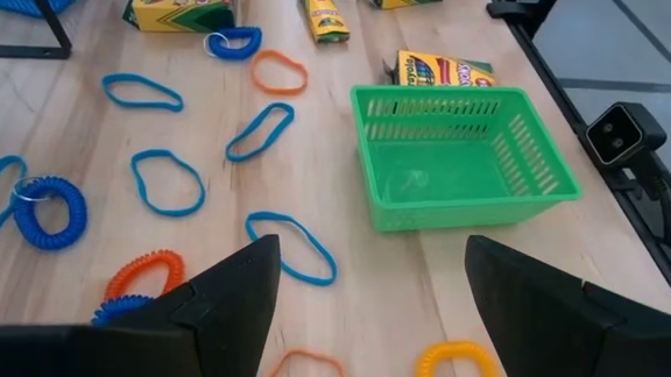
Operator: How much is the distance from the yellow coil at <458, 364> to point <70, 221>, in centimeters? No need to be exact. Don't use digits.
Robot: twenty-eight centimetres
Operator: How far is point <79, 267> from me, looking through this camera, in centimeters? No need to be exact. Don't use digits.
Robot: twenty-five centimetres
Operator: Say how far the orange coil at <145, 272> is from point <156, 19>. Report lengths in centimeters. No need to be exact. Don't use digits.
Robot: twenty-seven centimetres
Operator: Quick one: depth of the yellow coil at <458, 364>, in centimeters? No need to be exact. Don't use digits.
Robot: twenty-four centimetres
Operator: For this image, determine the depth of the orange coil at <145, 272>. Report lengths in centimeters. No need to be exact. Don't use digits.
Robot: twenty-five centimetres
